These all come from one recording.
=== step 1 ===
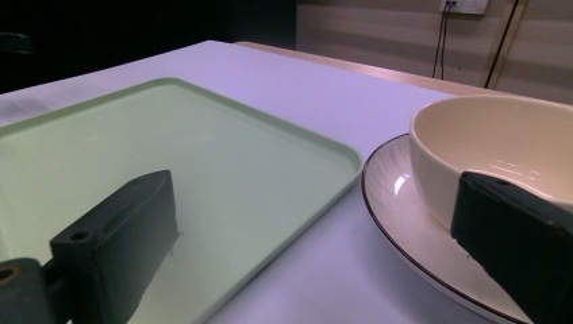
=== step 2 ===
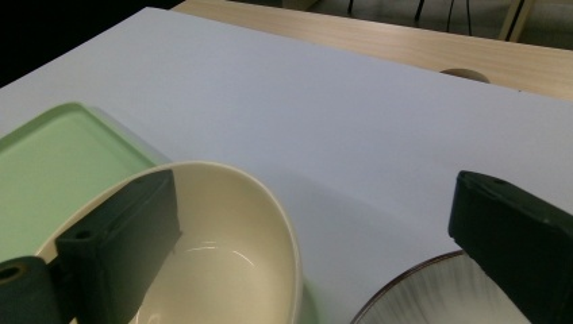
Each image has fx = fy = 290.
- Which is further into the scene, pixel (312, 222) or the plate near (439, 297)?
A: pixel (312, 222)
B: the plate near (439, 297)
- A
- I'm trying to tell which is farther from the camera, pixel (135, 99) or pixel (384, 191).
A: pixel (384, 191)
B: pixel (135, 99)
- B
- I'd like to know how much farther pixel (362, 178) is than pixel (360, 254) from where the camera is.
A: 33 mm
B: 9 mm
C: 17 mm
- A
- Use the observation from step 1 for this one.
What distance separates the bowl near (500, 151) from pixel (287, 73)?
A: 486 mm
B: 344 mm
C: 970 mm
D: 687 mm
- B
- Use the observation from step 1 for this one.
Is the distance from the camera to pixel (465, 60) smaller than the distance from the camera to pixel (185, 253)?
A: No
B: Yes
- A
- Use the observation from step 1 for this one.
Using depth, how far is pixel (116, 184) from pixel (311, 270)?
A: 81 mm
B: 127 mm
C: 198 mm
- C
